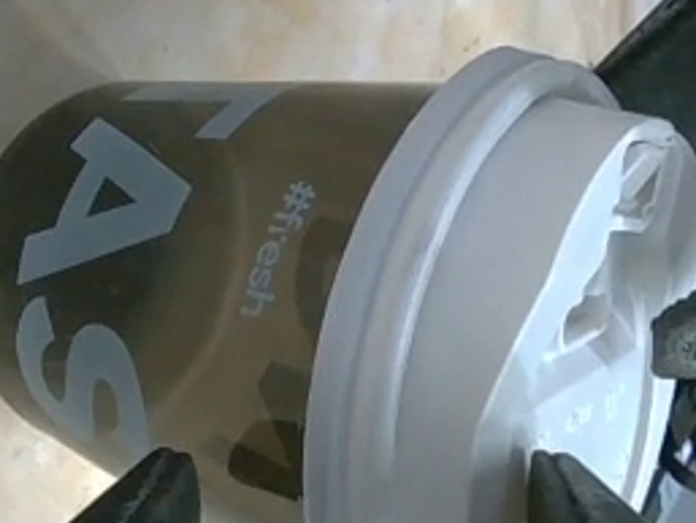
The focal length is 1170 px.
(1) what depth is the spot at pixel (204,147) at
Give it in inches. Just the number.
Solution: 6.6
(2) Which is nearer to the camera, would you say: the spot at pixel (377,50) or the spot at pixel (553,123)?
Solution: spot at pixel (553,123)
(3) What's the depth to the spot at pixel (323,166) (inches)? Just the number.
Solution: 6.0
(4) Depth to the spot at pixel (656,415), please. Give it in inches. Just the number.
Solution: 7.5
